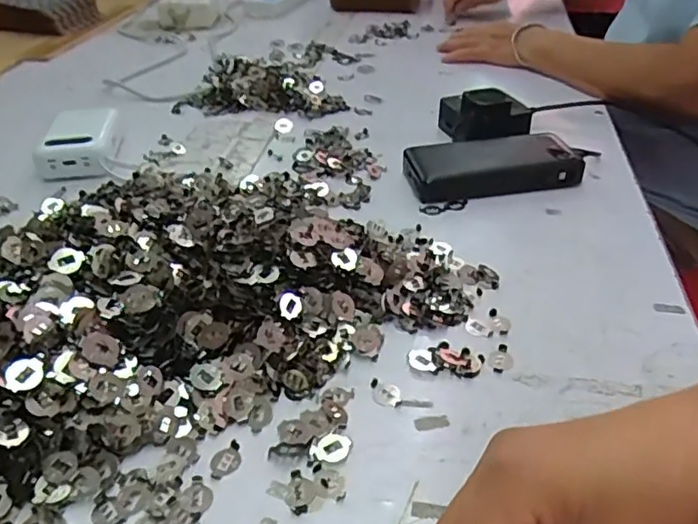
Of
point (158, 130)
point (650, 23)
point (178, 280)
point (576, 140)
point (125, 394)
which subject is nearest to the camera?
point (125, 394)

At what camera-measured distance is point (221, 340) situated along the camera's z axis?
367mm

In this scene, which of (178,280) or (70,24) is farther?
(70,24)

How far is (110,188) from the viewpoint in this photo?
505 mm

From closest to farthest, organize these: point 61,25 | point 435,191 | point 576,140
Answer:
point 435,191, point 576,140, point 61,25

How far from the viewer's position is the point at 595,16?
1.666m

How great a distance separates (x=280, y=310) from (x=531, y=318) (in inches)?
6.77

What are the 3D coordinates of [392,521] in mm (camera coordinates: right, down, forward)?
(22, 129, 296)

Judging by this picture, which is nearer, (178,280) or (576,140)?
(178,280)

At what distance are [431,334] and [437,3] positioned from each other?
0.917 m

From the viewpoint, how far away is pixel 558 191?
0.538 m

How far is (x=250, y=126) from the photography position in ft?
2.256

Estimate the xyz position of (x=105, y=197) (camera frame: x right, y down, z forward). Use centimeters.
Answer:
(-20.1, -5.3, 48.9)

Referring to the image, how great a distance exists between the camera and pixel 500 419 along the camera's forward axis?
0.345 m

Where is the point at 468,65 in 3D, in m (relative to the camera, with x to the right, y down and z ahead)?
(0.168, -0.278, 0.835)

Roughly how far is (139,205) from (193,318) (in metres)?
0.116

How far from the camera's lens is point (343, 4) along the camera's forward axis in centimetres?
110.5

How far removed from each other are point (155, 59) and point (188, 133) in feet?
0.945

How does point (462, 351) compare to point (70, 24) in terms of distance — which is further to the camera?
point (70, 24)

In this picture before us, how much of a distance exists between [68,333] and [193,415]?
85 mm

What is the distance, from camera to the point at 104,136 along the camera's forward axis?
0.599m

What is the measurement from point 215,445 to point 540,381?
0.197m

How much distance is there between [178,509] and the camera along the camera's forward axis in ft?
0.991
